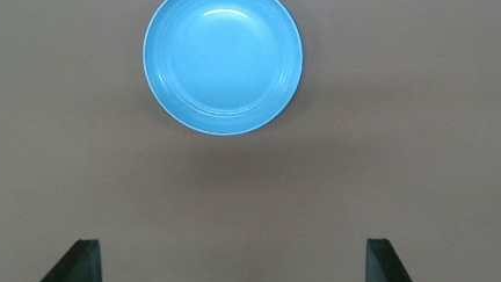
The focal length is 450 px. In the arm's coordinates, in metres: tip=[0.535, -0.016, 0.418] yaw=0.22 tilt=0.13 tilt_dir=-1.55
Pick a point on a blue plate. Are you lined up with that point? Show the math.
Blue plate: pixel (222, 41)
Where the gripper would land: (263, 56)
Error right in the picture ≈ -0.053 m
Error up in the picture ≈ 0.020 m
Picture right, in the arm's axes = (cos(yaw), sin(yaw)) = (cos(0.22), sin(0.22)) = (0.976, 0.218)
Picture up, in the arm's axes = (-sin(yaw), cos(yaw)) = (-0.218, 0.976)
Move = error right · picture right + error up · picture up = -0.053 · (0.976, 0.218) + 0.020 · (-0.218, 0.976) = (-0.056, 0.008) m
Target = tip + move = (0.535, -0.016) + (-0.056, 0.008) = (0.479, -0.008) m
Length of the move = √((-0.056)² + 0.008²) = 0.057 m
Lined up (within 0.02 m)? 0.057 ≥ 0.02, so no
